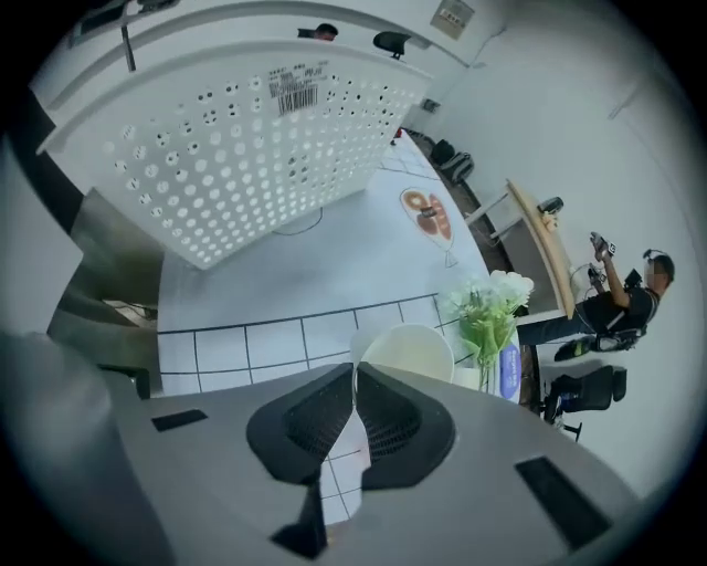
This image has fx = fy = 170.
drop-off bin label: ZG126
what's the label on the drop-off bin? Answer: the drop-off bin's label is ZG126.
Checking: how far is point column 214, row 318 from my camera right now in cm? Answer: It's about 16.8cm away.
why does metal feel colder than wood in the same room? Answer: metal conducts heat away from your skin faster than wood does.
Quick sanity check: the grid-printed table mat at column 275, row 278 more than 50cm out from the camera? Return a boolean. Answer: False
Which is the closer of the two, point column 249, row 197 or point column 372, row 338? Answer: That's point column 249, row 197.
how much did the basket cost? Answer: can't tell from a photo
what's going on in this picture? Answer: a gripper's fisheye view shows a white perforated basket, a pale cup and some flowers on a table, with a person wearing gear off to the right.
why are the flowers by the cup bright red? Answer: they aren't red, the flowers are white with green stems and leaves.
